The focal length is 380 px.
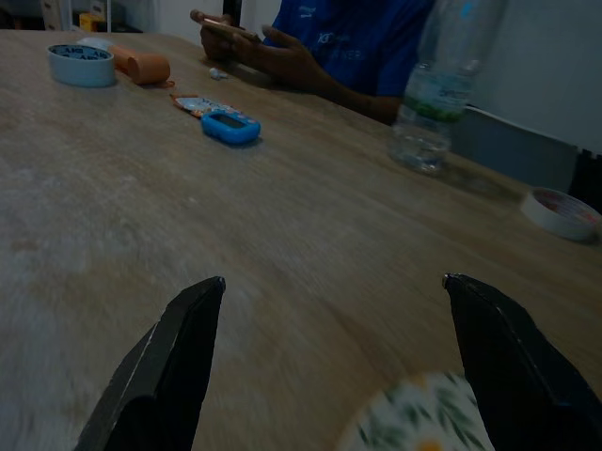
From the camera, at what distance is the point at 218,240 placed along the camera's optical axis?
30.9cm

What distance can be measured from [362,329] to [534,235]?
11.47 inches

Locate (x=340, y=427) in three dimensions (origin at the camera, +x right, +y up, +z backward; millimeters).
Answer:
(21, -112, -199)

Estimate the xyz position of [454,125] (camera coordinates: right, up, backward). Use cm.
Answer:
(20.2, 12.0, -49.2)

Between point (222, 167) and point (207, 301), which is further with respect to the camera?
point (222, 167)

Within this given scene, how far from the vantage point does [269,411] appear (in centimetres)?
19.9

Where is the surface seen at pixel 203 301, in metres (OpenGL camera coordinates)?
(-0.024, -0.021, -0.095)

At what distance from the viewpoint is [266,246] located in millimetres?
314

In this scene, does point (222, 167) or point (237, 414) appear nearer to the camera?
point (237, 414)

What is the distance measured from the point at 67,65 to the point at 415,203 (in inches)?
19.42

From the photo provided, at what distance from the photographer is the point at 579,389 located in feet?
0.211

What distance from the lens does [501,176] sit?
1.886 ft

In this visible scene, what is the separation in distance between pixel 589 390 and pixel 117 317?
23.1 cm

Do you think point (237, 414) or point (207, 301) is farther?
point (237, 414)

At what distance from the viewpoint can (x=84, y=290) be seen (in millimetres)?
239

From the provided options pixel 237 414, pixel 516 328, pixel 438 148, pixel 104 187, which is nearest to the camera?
pixel 516 328

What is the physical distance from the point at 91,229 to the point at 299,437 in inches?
8.39

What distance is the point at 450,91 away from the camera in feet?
1.514

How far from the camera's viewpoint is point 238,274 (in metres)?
0.280

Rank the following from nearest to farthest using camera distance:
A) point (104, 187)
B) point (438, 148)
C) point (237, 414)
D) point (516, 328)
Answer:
1. point (516, 328)
2. point (237, 414)
3. point (104, 187)
4. point (438, 148)

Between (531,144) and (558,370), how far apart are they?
32.66 inches

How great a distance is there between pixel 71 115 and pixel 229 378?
1.279 feet

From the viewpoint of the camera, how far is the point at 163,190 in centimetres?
35.3
